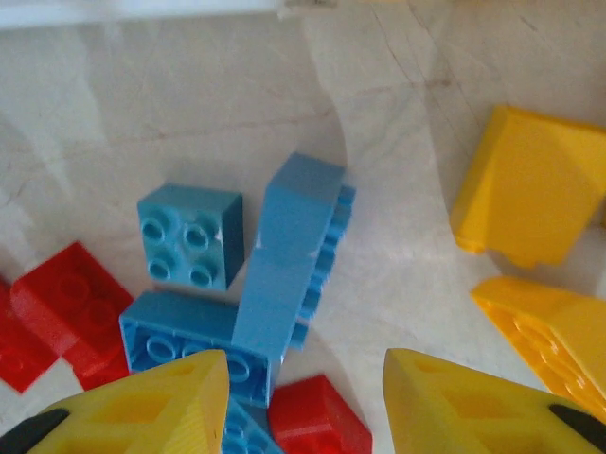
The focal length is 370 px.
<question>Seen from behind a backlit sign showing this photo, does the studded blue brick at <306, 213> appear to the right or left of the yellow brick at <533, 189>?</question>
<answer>Right</answer>
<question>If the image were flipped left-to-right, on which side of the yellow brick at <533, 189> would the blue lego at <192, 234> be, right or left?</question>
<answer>Right</answer>
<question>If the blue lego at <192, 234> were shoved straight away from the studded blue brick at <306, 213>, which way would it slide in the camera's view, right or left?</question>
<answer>Left</answer>
